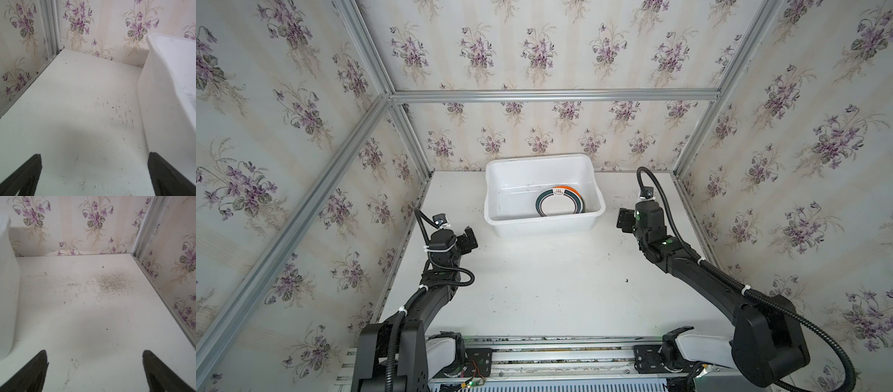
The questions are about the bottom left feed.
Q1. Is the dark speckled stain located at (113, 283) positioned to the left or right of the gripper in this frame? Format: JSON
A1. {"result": "right"}

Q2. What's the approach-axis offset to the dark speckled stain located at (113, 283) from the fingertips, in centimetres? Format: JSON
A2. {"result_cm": 28.6}

